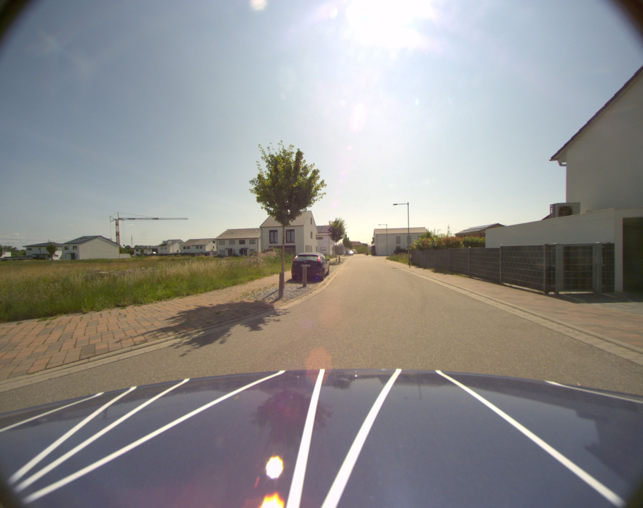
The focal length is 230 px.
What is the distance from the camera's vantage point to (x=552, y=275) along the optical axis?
6.54 m

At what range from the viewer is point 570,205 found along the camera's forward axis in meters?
10.7

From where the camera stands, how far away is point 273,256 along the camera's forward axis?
99.6 ft

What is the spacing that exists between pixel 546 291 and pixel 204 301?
10.7 meters

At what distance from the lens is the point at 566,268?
653 centimetres

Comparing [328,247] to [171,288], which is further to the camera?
[328,247]

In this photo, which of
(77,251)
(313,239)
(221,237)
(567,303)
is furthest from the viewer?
(77,251)

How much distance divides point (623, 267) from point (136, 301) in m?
14.4

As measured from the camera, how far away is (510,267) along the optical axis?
8.30 metres

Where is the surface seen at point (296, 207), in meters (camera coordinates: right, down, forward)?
(-0.95, -1.74, 8.09)

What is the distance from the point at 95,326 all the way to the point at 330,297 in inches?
254

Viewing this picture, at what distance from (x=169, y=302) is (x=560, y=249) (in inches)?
476

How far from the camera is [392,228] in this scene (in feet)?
219

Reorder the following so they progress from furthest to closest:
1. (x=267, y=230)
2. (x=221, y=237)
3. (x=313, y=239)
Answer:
1. (x=221, y=237)
2. (x=313, y=239)
3. (x=267, y=230)

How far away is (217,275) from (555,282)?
12860mm

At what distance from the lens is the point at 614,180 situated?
29.2 feet

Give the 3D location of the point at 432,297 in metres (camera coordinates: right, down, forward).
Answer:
(3.73, 1.38, 7.65)

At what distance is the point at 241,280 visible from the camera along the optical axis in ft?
37.2

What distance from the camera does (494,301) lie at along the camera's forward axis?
6.65 m

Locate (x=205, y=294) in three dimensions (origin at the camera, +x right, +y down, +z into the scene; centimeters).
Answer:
(-454, 146, 874)

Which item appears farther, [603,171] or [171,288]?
[603,171]

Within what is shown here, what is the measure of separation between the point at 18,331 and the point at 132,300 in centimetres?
217
